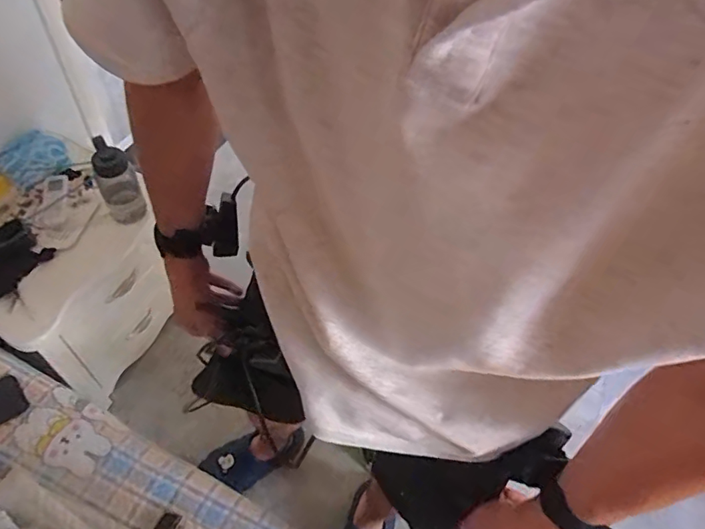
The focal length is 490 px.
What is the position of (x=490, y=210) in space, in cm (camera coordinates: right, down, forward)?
(5.8, -2.3, 21.5)

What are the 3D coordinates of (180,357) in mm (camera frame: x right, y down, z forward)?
(-517, 277, 1445)

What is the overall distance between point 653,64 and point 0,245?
1252mm

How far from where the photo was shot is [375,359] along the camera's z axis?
1.389 ft

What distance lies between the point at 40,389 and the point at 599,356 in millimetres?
992

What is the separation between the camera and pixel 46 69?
1.19m

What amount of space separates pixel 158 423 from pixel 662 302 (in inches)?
53.21

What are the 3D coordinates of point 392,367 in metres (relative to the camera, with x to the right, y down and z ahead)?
(0.034, 0.088, 0.426)

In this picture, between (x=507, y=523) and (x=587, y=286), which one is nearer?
(x=587, y=286)

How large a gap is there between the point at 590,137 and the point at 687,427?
268 millimetres

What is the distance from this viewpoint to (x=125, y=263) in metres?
1.08

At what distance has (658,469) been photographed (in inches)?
14.37

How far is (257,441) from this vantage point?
123.0 centimetres

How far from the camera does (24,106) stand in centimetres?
117.8

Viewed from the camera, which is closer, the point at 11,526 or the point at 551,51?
the point at 551,51

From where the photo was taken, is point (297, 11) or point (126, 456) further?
point (126, 456)

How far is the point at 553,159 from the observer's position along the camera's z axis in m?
0.19

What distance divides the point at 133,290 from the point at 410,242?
1124mm

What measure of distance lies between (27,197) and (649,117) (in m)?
1.29

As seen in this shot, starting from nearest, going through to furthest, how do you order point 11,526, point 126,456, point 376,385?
point 376,385 → point 11,526 → point 126,456

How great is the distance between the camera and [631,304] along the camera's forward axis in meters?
0.24

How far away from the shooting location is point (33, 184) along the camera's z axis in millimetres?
1130

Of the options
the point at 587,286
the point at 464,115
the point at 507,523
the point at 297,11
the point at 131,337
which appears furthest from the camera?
the point at 131,337
